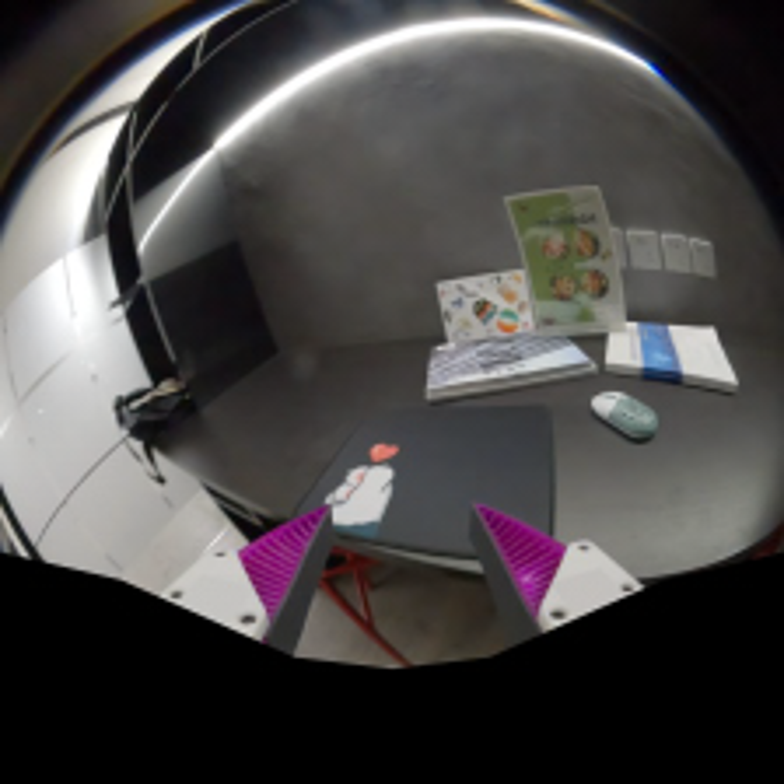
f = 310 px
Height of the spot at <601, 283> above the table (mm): 127
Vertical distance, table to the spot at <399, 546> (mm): 0
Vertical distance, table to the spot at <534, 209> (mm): 286
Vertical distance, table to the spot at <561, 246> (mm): 205
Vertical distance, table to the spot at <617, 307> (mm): 75
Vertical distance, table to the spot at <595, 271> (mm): 153
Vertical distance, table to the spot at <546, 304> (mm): 83
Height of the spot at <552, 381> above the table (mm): 0
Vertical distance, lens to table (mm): 252
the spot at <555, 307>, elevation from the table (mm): 76
